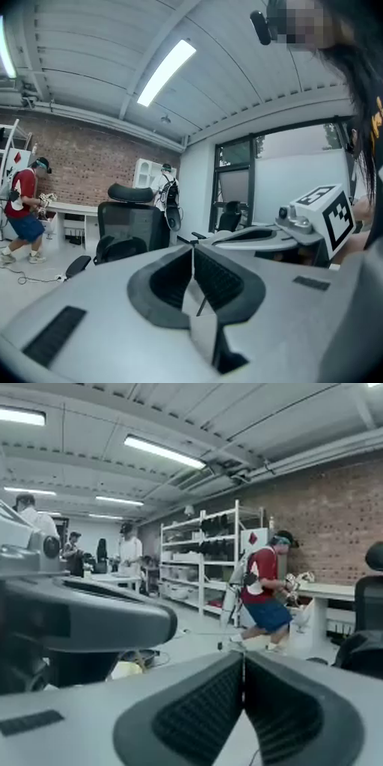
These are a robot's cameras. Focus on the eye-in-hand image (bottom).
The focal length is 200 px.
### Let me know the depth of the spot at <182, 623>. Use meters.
3.4

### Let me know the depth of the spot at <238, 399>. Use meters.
1.8

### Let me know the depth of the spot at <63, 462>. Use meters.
3.3

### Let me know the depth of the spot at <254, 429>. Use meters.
2.3

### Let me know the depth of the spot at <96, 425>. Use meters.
2.4

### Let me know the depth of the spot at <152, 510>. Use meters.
6.0

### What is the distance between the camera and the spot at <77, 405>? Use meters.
1.9

